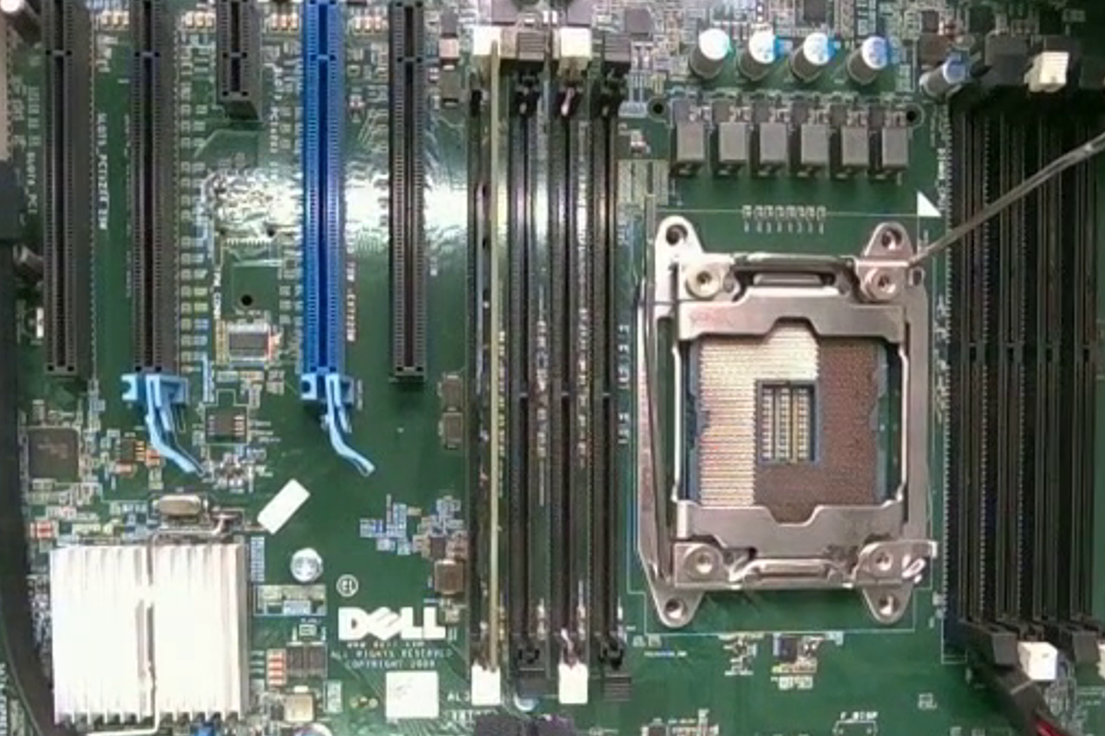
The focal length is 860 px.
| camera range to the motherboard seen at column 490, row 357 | 8.2 inches |
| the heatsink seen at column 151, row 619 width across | 1.8 inches |
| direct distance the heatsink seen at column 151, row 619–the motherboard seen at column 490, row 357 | 4.0 inches |
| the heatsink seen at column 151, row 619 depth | 8.0 inches |
